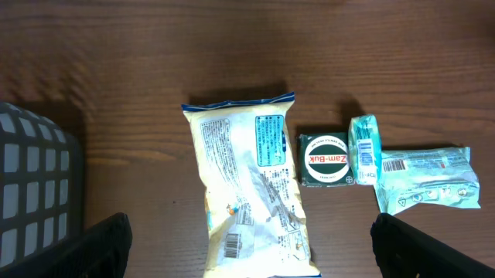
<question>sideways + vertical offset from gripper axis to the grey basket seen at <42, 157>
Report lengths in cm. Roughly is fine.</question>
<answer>20 cm to the left, 5 cm down.</answer>
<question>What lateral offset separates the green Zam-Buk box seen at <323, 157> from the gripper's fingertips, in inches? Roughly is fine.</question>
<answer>3 in to the right.</answer>
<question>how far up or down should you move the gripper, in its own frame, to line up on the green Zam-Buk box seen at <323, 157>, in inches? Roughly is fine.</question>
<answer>3 in down.</answer>
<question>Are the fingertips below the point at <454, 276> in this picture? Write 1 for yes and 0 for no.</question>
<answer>0.</answer>
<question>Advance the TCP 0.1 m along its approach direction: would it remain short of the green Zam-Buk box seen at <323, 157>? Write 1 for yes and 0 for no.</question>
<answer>1</answer>
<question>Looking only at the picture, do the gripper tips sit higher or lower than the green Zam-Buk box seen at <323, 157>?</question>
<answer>Lower.</answer>
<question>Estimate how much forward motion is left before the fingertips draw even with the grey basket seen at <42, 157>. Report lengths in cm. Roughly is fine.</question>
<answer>13 cm.</answer>
